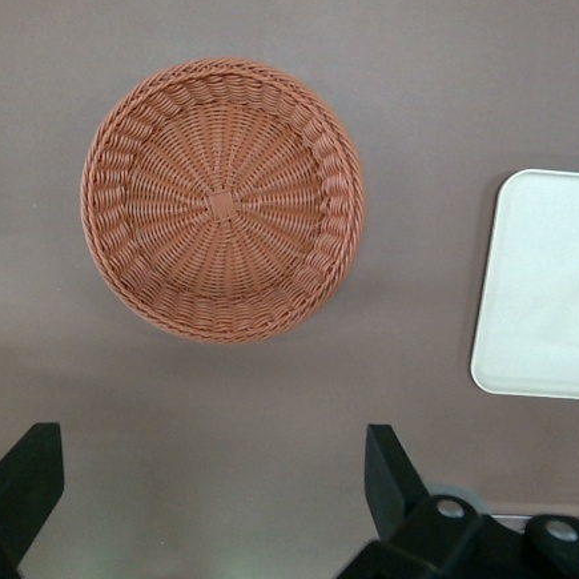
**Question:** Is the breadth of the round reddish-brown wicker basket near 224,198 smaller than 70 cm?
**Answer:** yes

